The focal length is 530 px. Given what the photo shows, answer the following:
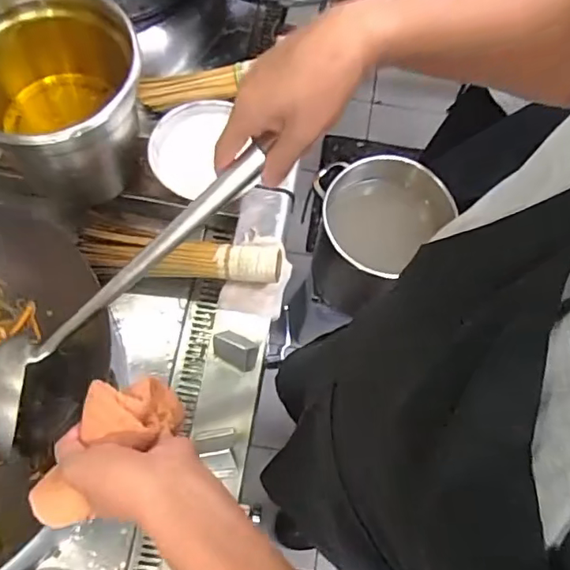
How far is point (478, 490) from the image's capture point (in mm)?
219

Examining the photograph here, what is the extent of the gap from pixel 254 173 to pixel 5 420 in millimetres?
341

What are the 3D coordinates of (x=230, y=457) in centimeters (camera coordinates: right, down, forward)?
(-7.2, 22.6, 66.2)

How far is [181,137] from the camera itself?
31.03 inches

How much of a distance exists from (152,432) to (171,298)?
439 mm

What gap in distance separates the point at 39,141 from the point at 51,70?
0.663 feet

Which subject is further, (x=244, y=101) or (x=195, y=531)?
(x=244, y=101)

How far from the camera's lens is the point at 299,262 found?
1.621 meters

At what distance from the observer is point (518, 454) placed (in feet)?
0.711

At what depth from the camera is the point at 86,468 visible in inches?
14.17

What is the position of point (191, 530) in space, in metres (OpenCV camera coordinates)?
(-0.060, 0.158, 0.321)

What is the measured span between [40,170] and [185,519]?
0.652 m

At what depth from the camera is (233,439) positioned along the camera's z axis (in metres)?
0.685

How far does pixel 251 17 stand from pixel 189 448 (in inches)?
33.57

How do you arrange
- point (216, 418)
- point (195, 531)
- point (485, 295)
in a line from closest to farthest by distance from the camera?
point (485, 295) < point (195, 531) < point (216, 418)

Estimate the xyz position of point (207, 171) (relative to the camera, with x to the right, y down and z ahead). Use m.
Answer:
(-0.116, -0.160, 0.782)

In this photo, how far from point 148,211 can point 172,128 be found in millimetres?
139

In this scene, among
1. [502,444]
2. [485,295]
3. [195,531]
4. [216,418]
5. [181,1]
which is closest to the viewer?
[502,444]

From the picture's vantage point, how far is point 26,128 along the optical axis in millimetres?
731

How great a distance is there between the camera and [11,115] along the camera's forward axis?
2.347ft

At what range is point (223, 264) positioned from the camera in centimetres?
74.3

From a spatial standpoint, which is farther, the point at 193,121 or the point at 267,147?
the point at 193,121
